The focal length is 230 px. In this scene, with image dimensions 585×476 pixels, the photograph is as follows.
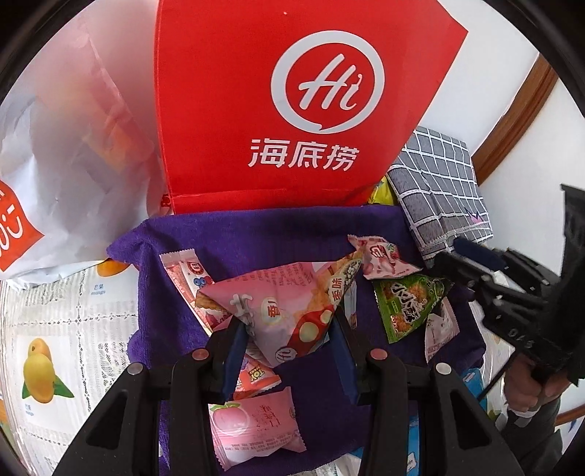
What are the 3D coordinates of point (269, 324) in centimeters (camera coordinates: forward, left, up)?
(9.3, 0.8, -3.0)

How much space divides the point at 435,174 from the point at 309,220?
0.264 m

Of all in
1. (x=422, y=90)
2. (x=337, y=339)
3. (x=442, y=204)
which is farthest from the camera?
(x=442, y=204)

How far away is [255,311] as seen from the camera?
93 mm

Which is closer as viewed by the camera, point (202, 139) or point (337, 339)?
point (337, 339)

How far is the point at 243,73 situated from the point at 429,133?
1.214ft

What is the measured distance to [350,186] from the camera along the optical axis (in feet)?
0.721

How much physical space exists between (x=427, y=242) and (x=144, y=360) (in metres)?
0.292

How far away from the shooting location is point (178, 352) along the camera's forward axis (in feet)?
0.458

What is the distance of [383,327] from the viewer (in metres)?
0.200

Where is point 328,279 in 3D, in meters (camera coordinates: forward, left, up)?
(0.104, -0.019, -0.011)

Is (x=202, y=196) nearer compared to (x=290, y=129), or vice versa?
(x=290, y=129)

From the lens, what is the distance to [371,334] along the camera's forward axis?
0.194 meters

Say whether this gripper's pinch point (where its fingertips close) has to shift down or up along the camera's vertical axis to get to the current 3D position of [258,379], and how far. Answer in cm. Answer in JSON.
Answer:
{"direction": "down", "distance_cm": 5.4}

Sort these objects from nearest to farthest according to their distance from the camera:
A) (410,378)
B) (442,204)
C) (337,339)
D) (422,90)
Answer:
1. (410,378)
2. (337,339)
3. (422,90)
4. (442,204)

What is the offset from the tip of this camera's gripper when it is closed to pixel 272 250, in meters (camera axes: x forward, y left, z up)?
(0.080, 0.015, 0.038)

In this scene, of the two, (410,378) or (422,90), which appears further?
(422,90)

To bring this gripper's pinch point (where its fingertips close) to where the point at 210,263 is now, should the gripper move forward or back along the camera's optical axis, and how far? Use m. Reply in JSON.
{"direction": "forward", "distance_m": 0.057}

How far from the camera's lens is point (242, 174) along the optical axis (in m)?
0.171

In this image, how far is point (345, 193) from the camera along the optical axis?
229 millimetres

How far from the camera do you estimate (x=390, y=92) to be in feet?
0.416

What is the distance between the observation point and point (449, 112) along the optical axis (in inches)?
11.07

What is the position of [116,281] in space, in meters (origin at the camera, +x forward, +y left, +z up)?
(0.160, 0.157, -0.024)

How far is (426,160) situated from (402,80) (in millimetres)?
236

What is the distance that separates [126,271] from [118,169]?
0.093 meters

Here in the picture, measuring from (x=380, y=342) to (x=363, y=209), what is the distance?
0.141 meters

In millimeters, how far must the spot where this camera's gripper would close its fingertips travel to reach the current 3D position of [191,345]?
83
